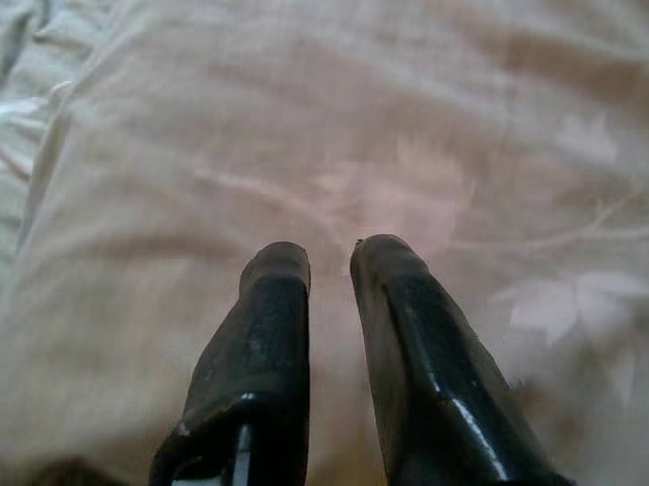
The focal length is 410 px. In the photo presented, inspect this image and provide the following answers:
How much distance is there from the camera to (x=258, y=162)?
0.513 ft

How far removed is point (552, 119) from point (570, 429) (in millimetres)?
110

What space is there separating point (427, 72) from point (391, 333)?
0.133 metres

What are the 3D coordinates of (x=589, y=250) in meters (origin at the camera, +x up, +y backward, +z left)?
(-0.004, -0.139, -0.092)

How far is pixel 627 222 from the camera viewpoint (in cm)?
14.1

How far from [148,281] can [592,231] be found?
15.4 centimetres

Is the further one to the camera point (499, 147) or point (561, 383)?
point (499, 147)

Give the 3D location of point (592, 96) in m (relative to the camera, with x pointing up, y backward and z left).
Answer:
(0.055, -0.158, -0.105)

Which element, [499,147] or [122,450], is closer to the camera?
[122,450]

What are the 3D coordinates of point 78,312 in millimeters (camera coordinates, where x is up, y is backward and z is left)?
(-24, -132, 79)

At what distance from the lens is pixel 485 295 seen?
0.139m

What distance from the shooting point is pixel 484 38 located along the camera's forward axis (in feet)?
0.549

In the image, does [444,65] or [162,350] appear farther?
[444,65]

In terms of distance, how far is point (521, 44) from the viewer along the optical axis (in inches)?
6.50

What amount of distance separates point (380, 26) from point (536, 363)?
0.463 feet

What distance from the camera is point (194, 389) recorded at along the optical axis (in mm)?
62

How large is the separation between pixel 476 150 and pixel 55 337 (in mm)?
162

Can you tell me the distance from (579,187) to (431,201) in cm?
5.3

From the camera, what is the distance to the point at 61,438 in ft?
0.392

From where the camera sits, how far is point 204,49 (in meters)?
0.167

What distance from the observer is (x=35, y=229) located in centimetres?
14.5
